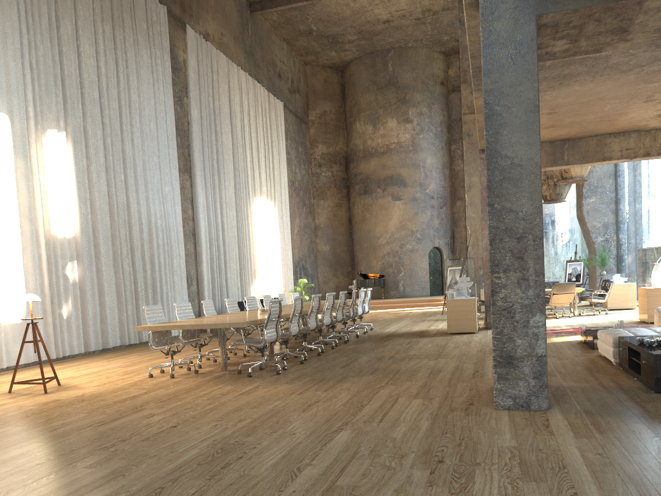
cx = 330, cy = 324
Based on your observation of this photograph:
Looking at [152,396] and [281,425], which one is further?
[152,396]

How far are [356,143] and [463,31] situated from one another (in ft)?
29.3

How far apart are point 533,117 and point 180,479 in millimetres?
3921

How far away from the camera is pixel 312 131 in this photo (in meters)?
27.1

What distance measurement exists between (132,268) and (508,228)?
10384 mm

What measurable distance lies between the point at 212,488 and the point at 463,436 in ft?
6.18

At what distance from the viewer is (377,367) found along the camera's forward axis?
7.78 meters

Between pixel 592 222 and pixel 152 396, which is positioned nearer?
pixel 152 396

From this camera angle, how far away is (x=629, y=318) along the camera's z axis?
13.1 m

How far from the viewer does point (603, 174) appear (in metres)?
17.3

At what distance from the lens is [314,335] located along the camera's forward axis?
13312 mm

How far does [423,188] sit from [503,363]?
22221mm

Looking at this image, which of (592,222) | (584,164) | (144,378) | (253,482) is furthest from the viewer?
(592,222)

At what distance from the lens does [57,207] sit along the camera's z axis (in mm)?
10946

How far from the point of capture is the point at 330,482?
3397mm

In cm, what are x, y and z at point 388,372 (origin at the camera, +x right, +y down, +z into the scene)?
(76, 62, 734)

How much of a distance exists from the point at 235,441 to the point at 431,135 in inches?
952

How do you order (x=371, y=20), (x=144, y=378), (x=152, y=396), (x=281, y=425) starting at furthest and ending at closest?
(x=371, y=20) → (x=144, y=378) → (x=152, y=396) → (x=281, y=425)

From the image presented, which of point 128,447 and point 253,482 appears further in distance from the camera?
point 128,447

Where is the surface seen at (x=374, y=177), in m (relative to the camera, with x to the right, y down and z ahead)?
(2.05, -6.81, 26.32)

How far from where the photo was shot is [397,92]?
2559 cm

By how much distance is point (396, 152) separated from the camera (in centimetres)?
2582

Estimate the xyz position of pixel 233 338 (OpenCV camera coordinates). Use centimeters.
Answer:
(-235, 34, 1372)
